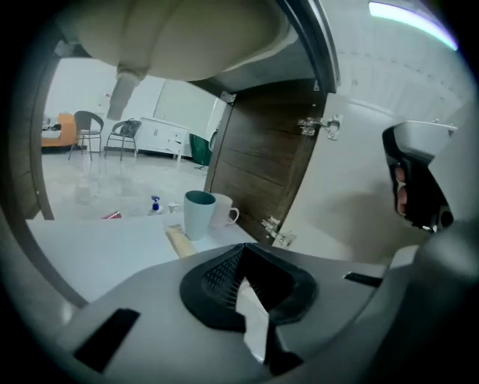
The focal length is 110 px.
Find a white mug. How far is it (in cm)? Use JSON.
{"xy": [220, 219], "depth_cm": 33.7}
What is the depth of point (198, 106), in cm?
260.8
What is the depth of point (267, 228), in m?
0.319
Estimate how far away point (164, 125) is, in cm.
182.3
